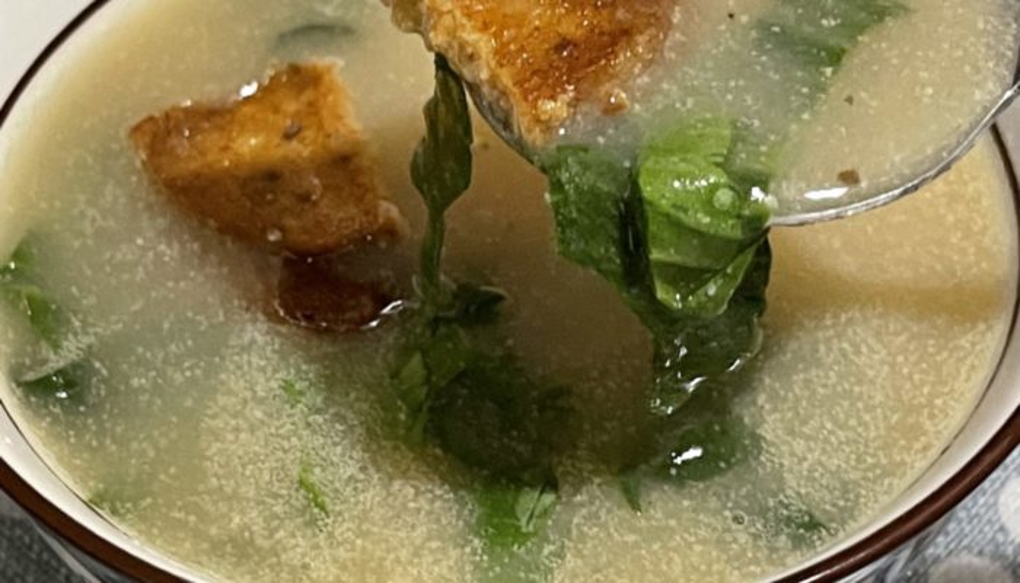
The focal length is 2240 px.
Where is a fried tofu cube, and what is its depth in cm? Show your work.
Pixel: (271, 165)
Opposite edges: (131, 130), (397, 212)
Apparent size = sqrt((397 - 131)^2 + (212 - 130)^2) = 278 px
True size: about 3.2 cm
Depth = focal length * true size / apparent size = 2240 * 3.2 / 278 = 25.8 cm
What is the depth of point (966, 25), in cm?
22.7
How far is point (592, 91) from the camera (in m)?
0.220
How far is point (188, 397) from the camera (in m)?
0.243
